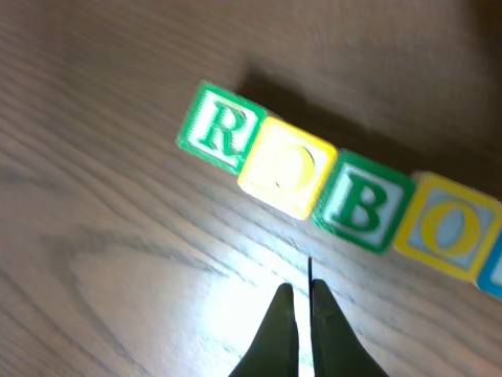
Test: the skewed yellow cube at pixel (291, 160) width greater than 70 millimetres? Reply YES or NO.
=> NO
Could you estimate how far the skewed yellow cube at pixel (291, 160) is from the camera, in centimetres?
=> 12.6 centimetres
